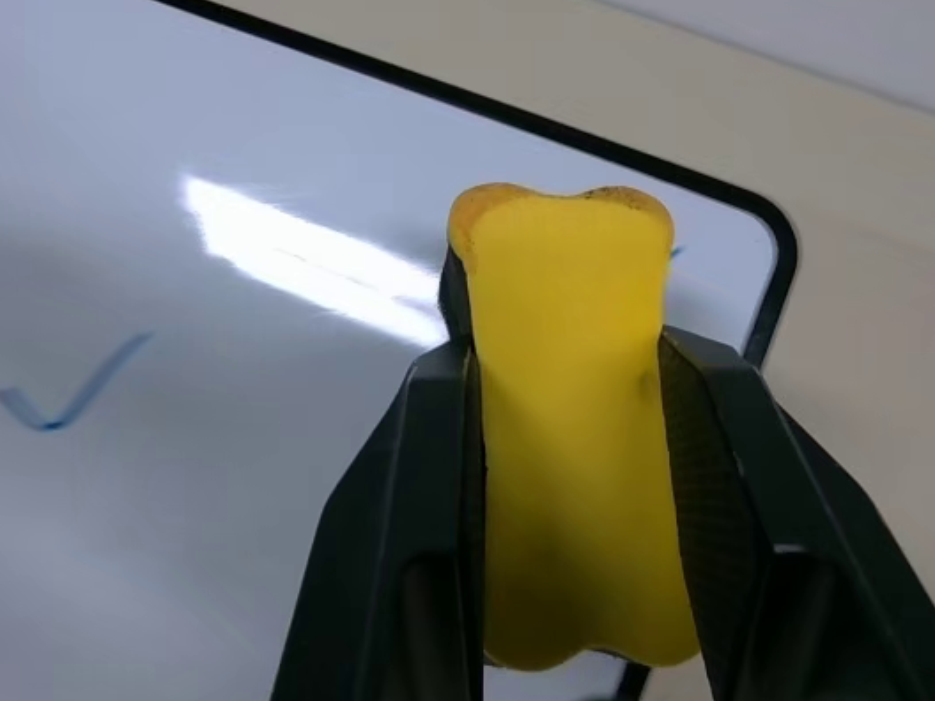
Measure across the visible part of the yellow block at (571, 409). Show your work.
Physical size: about 6.1 cm
Edge pixels: (559, 195), (586, 649)
Apparent size = sqrt((586 - 559)^2 + (649 - 195)^2) = 455 px
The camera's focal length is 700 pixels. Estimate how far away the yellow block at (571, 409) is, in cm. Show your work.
Depth = focal length * physical size / apparent size = 700 * 6.1 / 455 = 9.4 cm
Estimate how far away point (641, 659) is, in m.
0.088
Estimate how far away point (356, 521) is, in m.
0.065
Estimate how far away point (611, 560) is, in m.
0.089
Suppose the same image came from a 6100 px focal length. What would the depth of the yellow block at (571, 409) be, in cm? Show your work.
Depth = focal length * physical size / apparent size = 6100 * 6.1 / 455 = 81.8 cm
